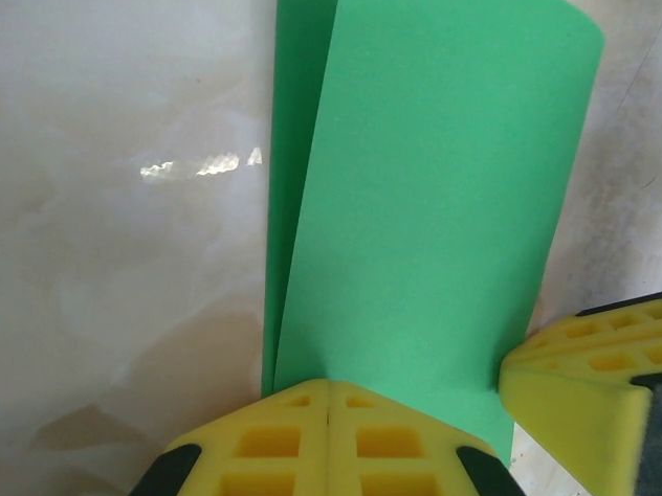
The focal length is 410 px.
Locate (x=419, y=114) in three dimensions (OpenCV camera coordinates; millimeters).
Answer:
(20, -30, 94)

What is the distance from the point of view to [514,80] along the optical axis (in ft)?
0.362

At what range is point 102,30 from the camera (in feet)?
0.188

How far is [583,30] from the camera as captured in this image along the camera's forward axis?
0.405ft

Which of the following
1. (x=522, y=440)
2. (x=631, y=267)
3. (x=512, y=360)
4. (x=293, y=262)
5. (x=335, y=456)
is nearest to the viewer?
(x=335, y=456)

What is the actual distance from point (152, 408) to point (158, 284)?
0.023 metres

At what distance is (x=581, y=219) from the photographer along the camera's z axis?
14.7 cm

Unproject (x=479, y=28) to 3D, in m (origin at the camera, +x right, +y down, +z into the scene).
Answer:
(0.036, -0.053, 0.099)

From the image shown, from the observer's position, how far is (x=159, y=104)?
6.3cm

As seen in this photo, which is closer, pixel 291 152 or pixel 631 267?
pixel 291 152

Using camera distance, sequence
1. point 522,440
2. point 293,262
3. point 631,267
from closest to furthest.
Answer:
1. point 293,262
2. point 522,440
3. point 631,267

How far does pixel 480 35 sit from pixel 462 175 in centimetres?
3.4

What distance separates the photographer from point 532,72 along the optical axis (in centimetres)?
11.4

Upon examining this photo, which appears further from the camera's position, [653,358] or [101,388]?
[653,358]

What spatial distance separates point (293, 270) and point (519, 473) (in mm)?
137

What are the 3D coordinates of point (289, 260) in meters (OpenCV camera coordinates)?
(-0.008, 0.002, 0.083)

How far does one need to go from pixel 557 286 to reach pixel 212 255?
0.415ft

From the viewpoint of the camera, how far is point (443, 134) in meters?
0.100

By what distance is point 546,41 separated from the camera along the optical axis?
0.115 meters

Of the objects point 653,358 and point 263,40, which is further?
point 653,358

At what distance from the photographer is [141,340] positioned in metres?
0.069

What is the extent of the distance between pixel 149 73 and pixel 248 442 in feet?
0.203

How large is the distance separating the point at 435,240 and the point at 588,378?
4.8 centimetres
